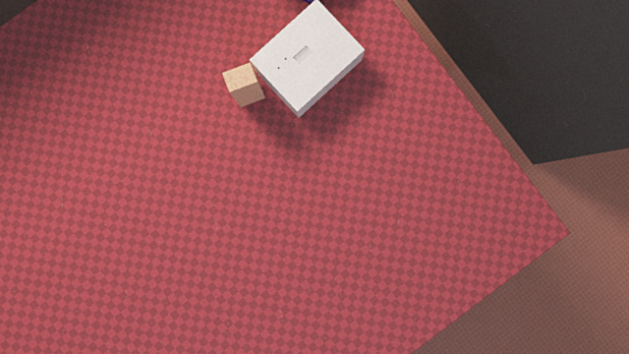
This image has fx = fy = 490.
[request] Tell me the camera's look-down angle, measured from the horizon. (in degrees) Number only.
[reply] 87
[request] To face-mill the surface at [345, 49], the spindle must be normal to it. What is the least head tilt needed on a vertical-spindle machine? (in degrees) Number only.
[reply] 0
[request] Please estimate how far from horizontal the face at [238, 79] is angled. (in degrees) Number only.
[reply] 0
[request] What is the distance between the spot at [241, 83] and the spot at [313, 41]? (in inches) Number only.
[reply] 6.0
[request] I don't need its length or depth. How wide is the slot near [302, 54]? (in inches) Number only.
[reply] 0.6
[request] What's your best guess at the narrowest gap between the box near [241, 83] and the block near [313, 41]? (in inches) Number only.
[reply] 0.3
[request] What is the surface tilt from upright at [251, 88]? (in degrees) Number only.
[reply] 1
